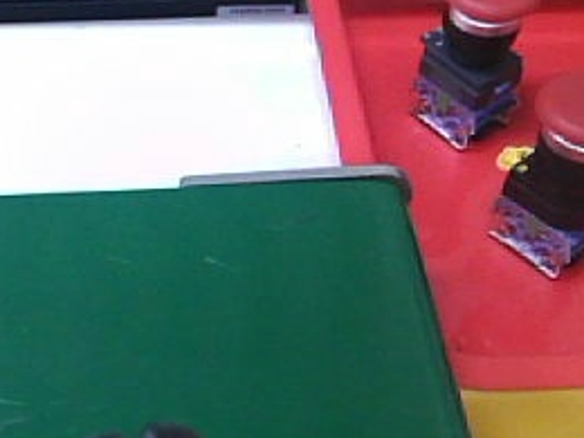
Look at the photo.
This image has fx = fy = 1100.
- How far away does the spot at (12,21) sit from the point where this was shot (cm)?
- Its depth is about 53.1 cm.
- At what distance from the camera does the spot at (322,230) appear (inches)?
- Estimated at 14.5 in.
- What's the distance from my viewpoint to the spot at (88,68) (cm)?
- Close to 51.4 cm.
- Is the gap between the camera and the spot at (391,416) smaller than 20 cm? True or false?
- False.
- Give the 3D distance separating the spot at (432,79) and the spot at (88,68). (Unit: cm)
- approx 15.7 cm
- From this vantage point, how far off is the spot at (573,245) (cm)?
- The camera is 43.5 cm from the spot at (573,245).
